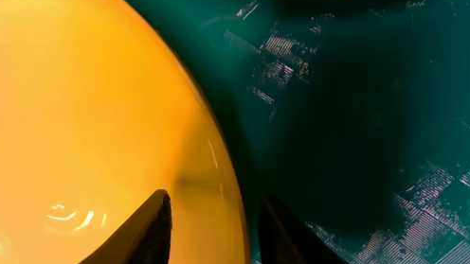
Operator: Please report the left/right offset of the yellow plate at (55, 96) from the gripper.
Robot: left by 6.5 centimetres
Operator: Would moving the gripper 2 centimetres in its pointing direction leave it still before the yellow plate at (55, 96)? (yes/no)
Robot: yes
Operator: Left/right offset of the teal tray at (368, 115) with respect to the end effector?
Robot: right by 4.5 centimetres
Operator: What is the projected distance from the fingertips to the teal tray at (368, 115) along the approach direction?
Robot: ~0.6 centimetres
